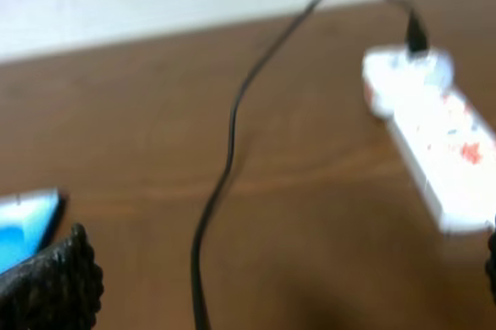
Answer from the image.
Operator: What advance is still needed to bring the fingertips level with the phone? Use a full sentence.
Robot: The along-axis distance from the fingertips to the phone works out to 177 millimetres.
Operator: how much to nudge the hand left or right for the phone
Use a full sentence.
Robot: The arm's lateral step to align the jaws with the phone is 216 millimetres to the left.
